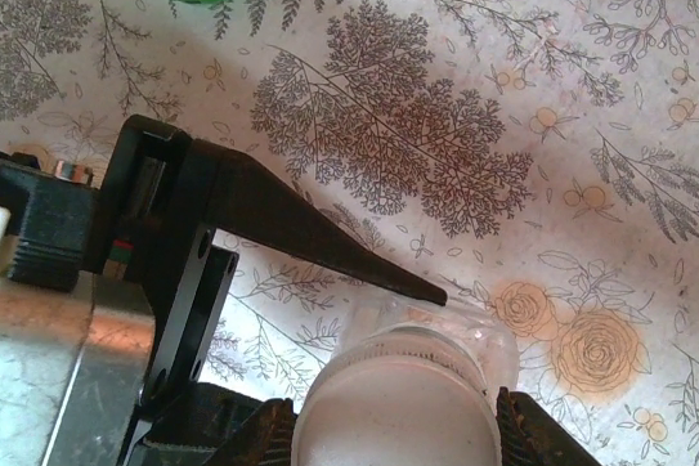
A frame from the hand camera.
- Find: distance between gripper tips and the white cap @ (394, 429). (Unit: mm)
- 11 millimeters.
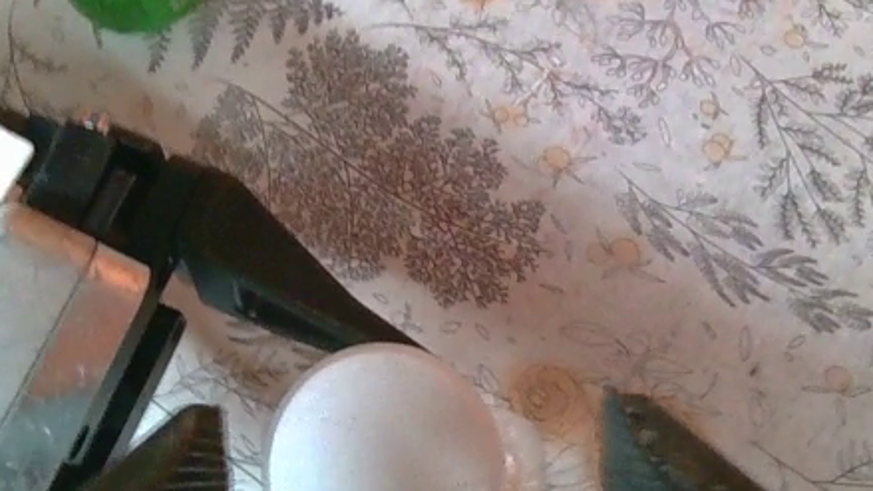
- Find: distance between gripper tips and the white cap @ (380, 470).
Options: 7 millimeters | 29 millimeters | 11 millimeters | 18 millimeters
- 29 millimeters
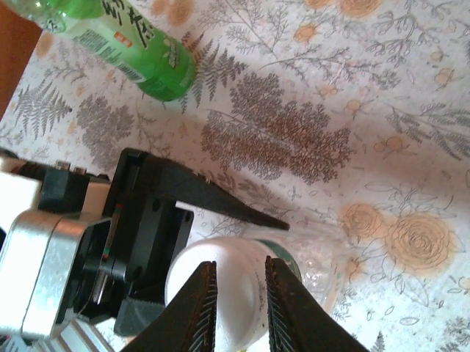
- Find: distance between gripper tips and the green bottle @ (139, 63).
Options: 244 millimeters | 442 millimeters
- 244 millimeters
